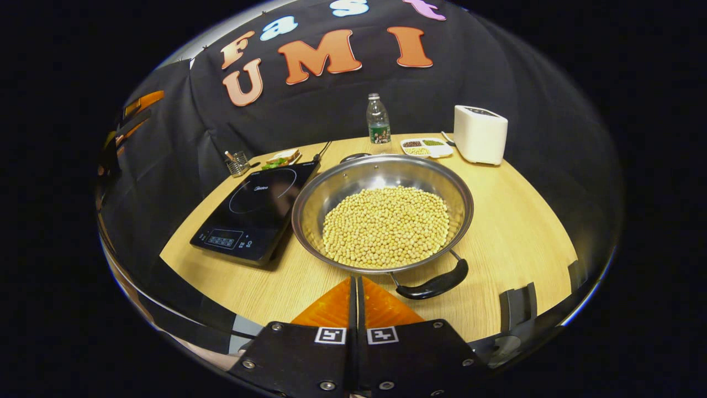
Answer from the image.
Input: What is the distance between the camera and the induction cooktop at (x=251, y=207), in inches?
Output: roughly 12.7 inches
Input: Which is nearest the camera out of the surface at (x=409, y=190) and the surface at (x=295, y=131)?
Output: the surface at (x=409, y=190)
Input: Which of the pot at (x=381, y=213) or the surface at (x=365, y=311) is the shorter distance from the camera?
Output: the surface at (x=365, y=311)
